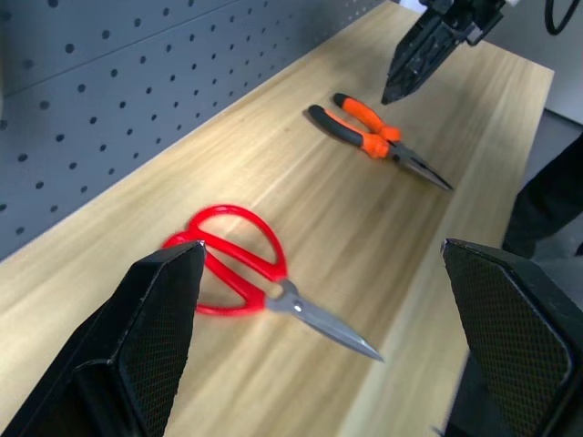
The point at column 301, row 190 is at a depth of 31.5cm.
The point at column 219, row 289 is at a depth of 24.9cm.
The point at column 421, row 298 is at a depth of 26.8cm.
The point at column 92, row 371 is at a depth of 5.8cm.
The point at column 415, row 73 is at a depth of 32.9cm.
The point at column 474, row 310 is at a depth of 8.7cm.
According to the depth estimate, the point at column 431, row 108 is 42.0cm from the camera.
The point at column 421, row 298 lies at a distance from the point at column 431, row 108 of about 25.3cm.
